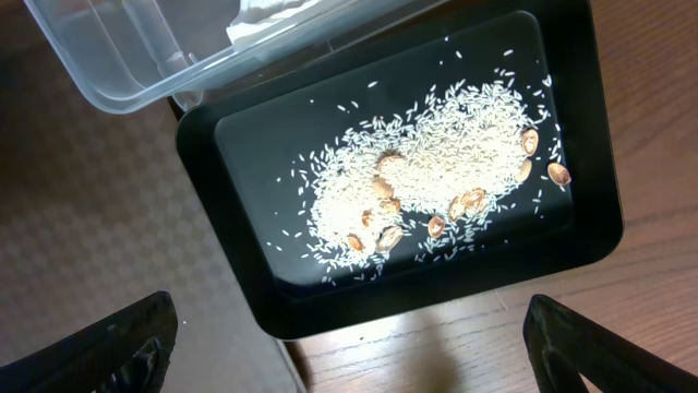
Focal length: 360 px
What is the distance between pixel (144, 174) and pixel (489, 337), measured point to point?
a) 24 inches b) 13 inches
b) 13 inches
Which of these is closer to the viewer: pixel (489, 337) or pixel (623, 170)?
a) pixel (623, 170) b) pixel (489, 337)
a) pixel (623, 170)
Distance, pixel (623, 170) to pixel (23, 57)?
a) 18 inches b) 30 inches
a) 18 inches
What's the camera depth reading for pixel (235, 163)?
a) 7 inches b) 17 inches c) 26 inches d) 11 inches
d) 11 inches
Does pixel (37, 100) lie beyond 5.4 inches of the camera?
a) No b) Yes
b) Yes
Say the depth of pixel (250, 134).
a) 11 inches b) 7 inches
a) 11 inches
